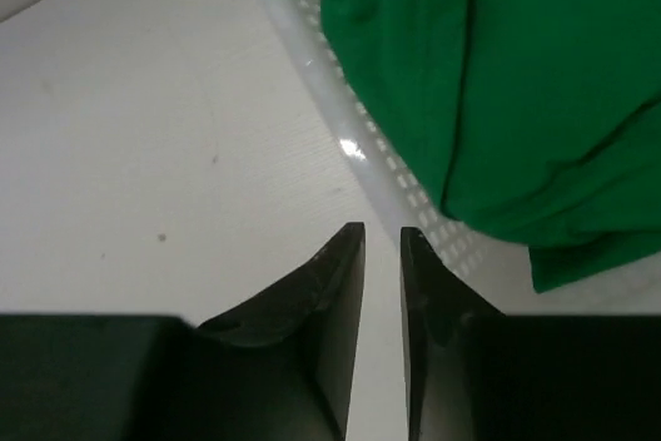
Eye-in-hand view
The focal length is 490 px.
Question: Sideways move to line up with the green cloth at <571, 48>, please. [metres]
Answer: right 0.074 metres

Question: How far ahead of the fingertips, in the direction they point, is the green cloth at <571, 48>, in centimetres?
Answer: 8.6 centimetres

